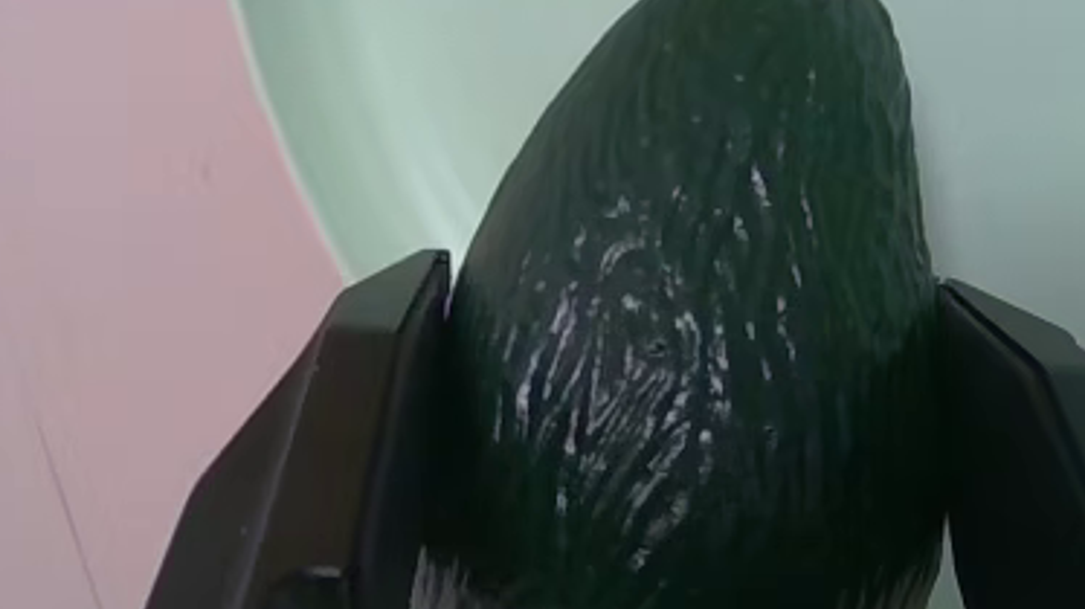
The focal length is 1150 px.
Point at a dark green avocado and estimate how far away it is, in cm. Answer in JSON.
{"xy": [686, 514], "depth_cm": 9.3}
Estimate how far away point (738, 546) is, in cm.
9.4
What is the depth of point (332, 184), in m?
0.191
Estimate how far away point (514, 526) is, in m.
0.098
